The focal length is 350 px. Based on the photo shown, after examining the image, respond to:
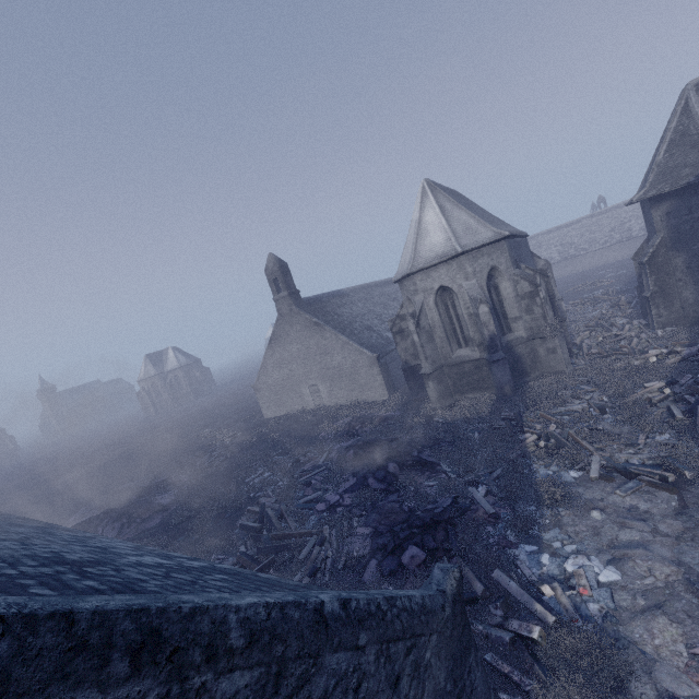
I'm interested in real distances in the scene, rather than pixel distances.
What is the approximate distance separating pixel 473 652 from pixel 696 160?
22.7m

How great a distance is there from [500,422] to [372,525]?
7297 mm

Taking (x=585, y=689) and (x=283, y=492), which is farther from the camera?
(x=283, y=492)

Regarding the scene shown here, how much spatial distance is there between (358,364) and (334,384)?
318 centimetres

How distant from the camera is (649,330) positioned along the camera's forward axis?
19688mm

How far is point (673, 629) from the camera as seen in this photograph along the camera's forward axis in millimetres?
5711

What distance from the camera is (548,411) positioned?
1432 centimetres

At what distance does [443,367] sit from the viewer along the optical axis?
61.5 feet

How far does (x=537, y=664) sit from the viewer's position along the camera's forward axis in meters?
5.67

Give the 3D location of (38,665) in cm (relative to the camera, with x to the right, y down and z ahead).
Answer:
(-130, 132, 146)

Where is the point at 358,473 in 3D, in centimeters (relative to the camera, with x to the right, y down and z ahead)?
(38, 502, 1415)

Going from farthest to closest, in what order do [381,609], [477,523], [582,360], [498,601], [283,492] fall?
[582,360] → [283,492] → [477,523] → [498,601] → [381,609]

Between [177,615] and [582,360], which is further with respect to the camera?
[582,360]

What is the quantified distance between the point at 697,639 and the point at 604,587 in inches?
55.3

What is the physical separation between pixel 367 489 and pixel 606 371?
12206 millimetres

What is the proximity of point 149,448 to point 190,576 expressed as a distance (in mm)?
38939

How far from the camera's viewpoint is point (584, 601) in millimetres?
6617

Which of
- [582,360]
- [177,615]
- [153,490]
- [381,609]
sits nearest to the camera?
[177,615]

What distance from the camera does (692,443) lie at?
9422mm

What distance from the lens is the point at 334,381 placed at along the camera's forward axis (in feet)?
89.8

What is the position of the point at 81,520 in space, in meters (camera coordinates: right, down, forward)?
(-16.17, 10.31, 21.08)

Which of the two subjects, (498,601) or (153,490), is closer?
(498,601)

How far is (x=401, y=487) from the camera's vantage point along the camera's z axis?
12.5m
